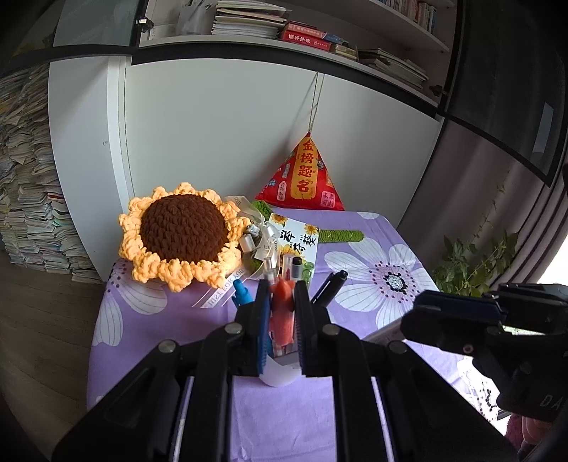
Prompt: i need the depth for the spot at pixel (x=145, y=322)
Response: Roughly 0.216 m from the viewpoint.

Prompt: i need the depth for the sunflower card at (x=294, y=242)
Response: Roughly 0.347 m from the viewpoint.

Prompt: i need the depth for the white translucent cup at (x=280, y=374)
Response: Roughly 0.161 m from the viewpoint.

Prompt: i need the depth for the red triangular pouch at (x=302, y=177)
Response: Roughly 0.509 m from the viewpoint.

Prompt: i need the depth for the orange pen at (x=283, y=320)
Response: Roughly 0.115 m from the viewpoint.

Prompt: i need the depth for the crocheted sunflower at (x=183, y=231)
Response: Roughly 0.258 m from the viewpoint.

